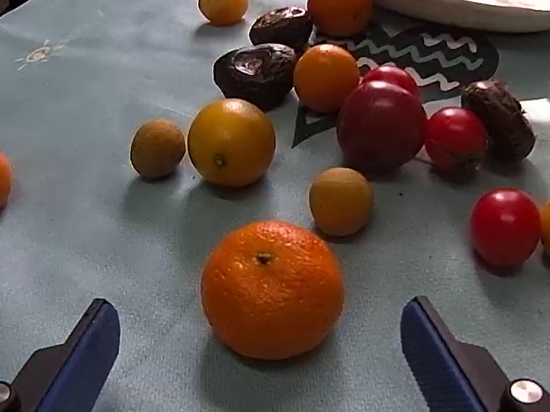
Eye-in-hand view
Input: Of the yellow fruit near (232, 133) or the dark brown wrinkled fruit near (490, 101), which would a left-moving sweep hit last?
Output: the yellow fruit
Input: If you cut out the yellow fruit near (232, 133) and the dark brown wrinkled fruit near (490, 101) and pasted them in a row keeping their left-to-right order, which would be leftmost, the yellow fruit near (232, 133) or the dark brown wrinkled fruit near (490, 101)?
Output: the yellow fruit
